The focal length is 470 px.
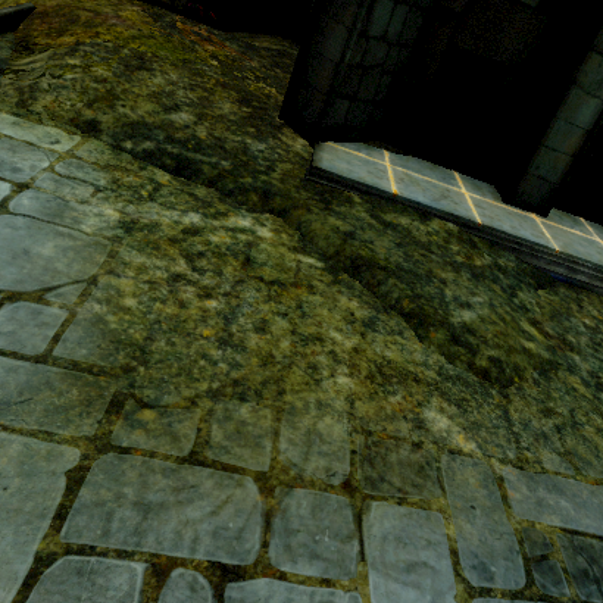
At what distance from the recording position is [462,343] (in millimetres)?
3886

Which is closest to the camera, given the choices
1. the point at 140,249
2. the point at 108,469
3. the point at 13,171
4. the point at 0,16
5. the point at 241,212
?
the point at 108,469

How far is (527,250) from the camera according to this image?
5784mm

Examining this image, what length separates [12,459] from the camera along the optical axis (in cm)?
221

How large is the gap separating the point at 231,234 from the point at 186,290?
0.99 metres

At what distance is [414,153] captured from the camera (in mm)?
7003

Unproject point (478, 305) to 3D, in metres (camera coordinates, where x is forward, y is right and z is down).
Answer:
(4.37, 1.70, 0.04)

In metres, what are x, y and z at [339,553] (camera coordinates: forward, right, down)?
(2.18, 0.19, 1.25)

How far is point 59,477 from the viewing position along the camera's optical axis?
2193 millimetres

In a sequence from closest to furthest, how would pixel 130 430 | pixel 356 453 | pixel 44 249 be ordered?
pixel 130 430 < pixel 356 453 < pixel 44 249

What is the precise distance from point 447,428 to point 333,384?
34.0 inches

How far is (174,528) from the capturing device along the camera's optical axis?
211cm

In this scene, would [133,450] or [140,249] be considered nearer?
[133,450]

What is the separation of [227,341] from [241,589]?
163 centimetres

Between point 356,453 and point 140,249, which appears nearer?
point 356,453

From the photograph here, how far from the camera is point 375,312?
4.01m

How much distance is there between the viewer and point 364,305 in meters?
4.07

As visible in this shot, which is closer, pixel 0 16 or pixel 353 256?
pixel 353 256

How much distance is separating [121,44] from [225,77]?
126 cm

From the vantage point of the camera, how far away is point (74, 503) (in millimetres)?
2106

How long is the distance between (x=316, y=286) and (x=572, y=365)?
2.58 metres

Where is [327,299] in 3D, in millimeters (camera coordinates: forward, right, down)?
(3977, 234, 0)

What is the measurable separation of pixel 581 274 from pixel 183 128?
5.11 meters
